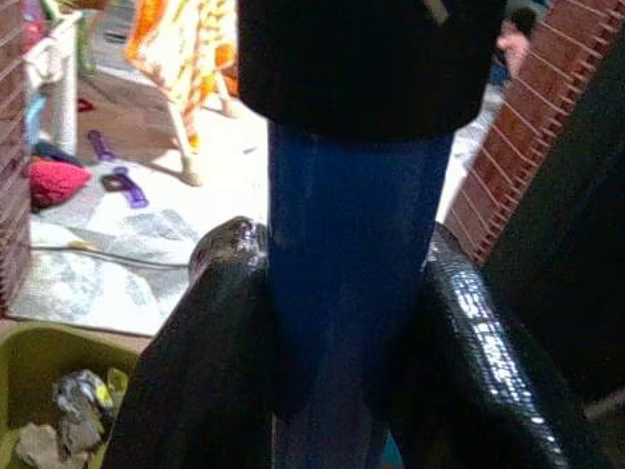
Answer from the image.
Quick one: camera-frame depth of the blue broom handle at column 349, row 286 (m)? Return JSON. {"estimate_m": 0.064}
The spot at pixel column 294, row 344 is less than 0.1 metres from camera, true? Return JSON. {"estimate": true}
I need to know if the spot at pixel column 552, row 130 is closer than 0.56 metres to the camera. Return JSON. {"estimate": false}
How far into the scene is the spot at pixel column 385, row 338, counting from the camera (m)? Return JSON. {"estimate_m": 0.071}
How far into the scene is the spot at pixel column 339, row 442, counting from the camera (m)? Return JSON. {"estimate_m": 0.085}
